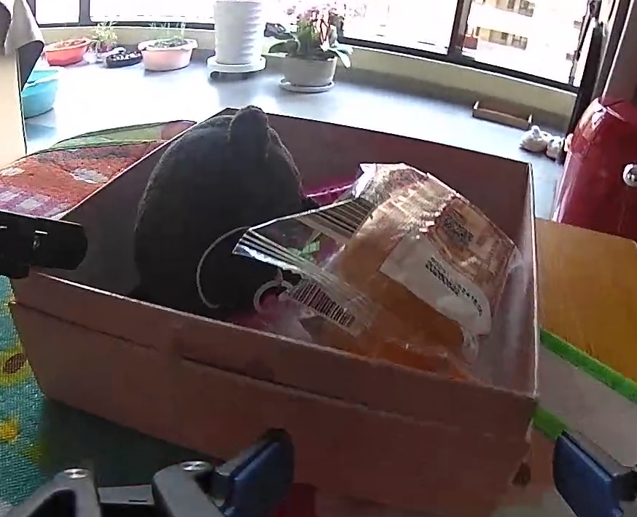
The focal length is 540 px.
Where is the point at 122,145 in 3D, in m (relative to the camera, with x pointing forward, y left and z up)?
(0.462, 0.179, 0.102)

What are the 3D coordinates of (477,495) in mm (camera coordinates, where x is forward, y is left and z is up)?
(164, -51, -80)

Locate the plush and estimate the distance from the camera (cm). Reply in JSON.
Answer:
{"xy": [210, 212], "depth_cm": 20.8}

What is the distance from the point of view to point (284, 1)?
9.195ft

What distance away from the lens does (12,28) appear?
138.9 centimetres

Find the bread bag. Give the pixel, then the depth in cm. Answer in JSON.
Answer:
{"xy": [414, 255], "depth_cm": 15.8}

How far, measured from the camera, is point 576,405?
8.88 inches

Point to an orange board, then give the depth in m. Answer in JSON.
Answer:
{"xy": [603, 299], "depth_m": 0.308}

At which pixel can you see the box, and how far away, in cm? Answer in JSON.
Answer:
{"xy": [341, 394], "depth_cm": 15.6}

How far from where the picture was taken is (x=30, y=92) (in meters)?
2.233

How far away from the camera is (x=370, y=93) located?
265.8 cm

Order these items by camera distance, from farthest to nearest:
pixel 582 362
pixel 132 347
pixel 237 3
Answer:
1. pixel 237 3
2. pixel 582 362
3. pixel 132 347

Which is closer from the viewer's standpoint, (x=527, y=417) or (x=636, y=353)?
(x=527, y=417)

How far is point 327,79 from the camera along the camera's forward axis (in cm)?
265.5

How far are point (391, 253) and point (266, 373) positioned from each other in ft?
0.170

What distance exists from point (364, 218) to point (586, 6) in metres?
2.752

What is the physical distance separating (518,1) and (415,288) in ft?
9.368

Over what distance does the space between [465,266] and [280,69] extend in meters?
2.738

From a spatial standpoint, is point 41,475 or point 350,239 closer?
point 350,239

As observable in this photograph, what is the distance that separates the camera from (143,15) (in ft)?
10.789

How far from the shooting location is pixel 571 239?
1.235 ft
